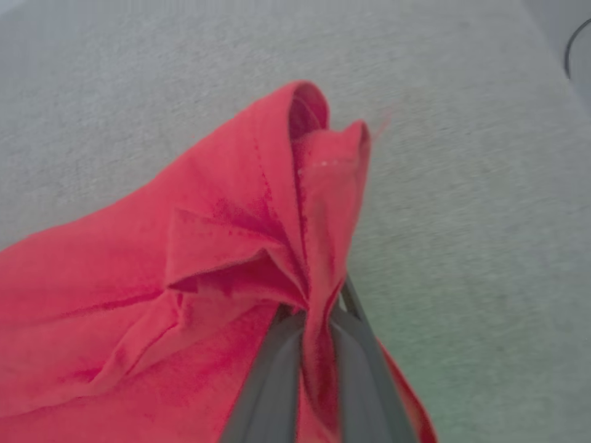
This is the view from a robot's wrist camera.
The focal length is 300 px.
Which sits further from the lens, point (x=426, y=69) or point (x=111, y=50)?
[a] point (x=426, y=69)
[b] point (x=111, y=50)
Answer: [b]
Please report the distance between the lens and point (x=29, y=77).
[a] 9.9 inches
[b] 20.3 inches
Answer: [a]
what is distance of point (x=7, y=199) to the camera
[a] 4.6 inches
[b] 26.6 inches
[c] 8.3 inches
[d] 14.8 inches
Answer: [c]
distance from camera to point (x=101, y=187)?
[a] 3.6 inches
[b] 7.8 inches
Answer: [b]
